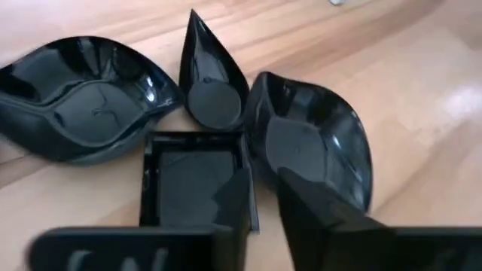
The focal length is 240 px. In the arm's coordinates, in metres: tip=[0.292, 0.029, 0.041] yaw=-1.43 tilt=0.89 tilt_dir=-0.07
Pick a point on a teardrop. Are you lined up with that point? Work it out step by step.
Teardrop: at (211, 83)
Spot straight below the gripper: (238, 207)
Offset right in the picture ≈ -0.025 m
Offset up in the picture ≈ 0.087 m
Picture right, in the arm's axes = (cos(yaw), sin(yaw)) = (cos(-1.43), sin(-1.43)) = (0.140, -0.990)
Picture up, in the arm's axes = (-sin(yaw), cos(yaw)) = (0.990, 0.140)
Move = offset right · picture right + offset up · picture up = -0.025 · (0.140, -0.990) + 0.087 · (0.990, 0.140) = (0.083, 0.037) m
New position = tip + move = (0.292, 0.029) + (0.083, 0.037) = (0.375, 0.066) m
Length of the move = √(0.083² + 0.037²) = 0.091 m
Lined up (within 0.02 m)? 0.091 ≥ 0.02, so no
